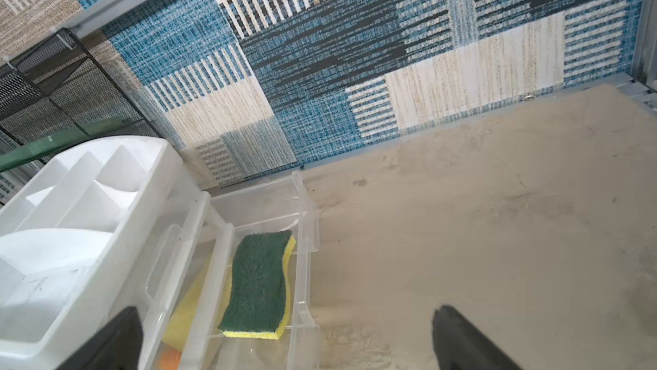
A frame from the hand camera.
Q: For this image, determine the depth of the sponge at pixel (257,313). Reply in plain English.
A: About 32.2 centimeters.
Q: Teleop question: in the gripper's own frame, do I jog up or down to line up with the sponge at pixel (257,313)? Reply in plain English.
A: Move the gripper down.
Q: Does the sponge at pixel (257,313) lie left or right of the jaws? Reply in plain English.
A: Left, as far as I can tell.
